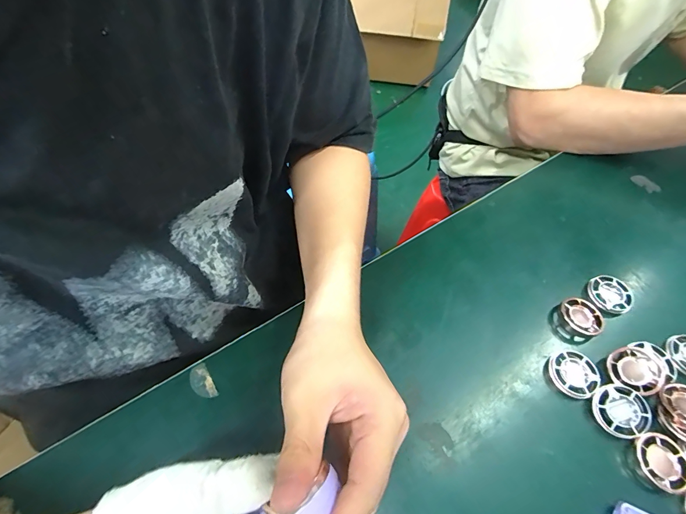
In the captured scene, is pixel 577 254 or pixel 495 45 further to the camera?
pixel 495 45

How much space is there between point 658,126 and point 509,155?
11.15 inches

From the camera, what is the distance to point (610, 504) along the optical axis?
0.263 meters

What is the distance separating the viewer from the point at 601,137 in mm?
441

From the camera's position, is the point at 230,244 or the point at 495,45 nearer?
the point at 230,244

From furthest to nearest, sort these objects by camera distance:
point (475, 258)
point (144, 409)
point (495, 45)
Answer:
point (495, 45) → point (475, 258) → point (144, 409)

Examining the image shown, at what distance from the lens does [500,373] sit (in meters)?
0.314

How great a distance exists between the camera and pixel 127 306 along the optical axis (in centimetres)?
26.6

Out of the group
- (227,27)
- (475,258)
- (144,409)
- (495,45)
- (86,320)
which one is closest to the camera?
(227,27)

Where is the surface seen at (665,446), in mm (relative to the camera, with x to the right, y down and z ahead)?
(247, 145, 276)

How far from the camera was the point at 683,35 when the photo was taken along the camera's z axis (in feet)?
1.988

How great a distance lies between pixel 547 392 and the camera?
30.9 centimetres

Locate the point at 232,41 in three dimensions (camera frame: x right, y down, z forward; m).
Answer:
(-0.063, -0.123, 0.208)

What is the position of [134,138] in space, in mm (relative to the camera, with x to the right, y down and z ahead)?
(-108, -61, 188)

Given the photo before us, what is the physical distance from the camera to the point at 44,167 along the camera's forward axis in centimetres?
16.8

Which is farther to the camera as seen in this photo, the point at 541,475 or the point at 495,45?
the point at 495,45

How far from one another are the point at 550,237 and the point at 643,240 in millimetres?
107

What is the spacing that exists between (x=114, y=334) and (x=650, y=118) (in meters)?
0.576

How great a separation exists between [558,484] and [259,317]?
0.290 meters

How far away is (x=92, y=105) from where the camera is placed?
169mm

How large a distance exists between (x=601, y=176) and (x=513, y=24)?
0.224m

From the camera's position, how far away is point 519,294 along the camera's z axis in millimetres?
361

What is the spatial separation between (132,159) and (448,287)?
0.282m
